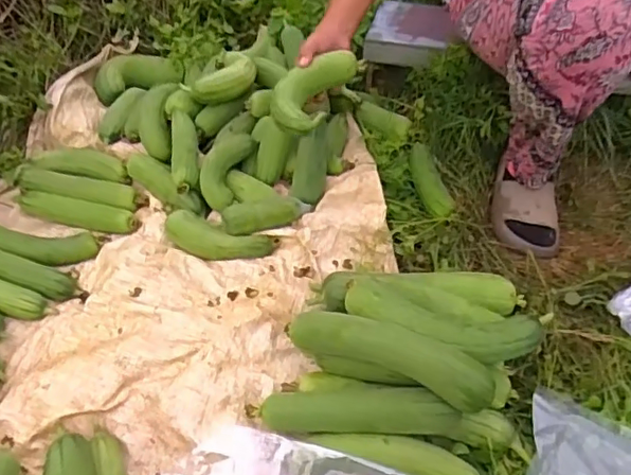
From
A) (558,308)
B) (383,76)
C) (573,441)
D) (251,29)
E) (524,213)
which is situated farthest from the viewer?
(251,29)

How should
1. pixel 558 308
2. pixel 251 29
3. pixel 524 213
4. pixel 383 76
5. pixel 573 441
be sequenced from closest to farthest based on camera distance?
pixel 573 441, pixel 558 308, pixel 524 213, pixel 383 76, pixel 251 29

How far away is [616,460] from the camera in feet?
2.379

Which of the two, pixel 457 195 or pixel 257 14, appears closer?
pixel 457 195

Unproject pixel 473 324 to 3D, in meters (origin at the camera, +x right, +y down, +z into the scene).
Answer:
(0.199, 0.110, 0.752)

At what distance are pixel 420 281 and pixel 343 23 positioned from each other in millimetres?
422

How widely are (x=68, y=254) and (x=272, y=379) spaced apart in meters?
0.423

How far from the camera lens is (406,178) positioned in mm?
1028

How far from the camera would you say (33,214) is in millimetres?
1058

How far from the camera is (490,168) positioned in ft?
3.565

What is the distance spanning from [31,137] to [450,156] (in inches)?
31.08

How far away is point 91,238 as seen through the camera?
3.275 feet

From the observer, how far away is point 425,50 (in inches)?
44.28

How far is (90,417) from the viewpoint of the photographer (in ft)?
2.569

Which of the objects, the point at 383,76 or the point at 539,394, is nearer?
the point at 539,394

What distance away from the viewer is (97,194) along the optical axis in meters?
1.076

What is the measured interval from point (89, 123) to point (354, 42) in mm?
542

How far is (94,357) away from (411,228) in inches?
20.34

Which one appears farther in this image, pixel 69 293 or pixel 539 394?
pixel 69 293

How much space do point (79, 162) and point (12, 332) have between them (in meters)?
0.351

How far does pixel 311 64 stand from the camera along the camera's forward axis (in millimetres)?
894

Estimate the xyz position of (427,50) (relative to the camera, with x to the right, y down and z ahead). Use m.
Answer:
(0.210, -0.351, 1.122)

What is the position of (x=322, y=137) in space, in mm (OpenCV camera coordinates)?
(12, -175, 1043)
